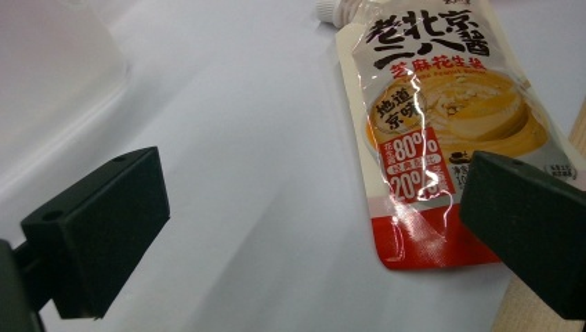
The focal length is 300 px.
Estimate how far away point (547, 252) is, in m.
0.065
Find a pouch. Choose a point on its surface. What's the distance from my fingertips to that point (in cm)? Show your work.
Where the fingertips would meet: pixel (320, 183), depth ≈ 11.2 cm
Pouch: pixel (427, 130), depth ≈ 12.5 cm
Forward = object depth - fingertip depth = 12.5 - 11.2 = 1.3 cm
Right of the fingertips ≈ 4.6 cm
Down from the fingertips ≈ -2.1 cm
Distance = √(forward² + right² + down²) = √(1.3² + 4.6² + (-2.1)²) = 5.2 cm
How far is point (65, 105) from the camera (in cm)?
16.3
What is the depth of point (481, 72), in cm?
13.7
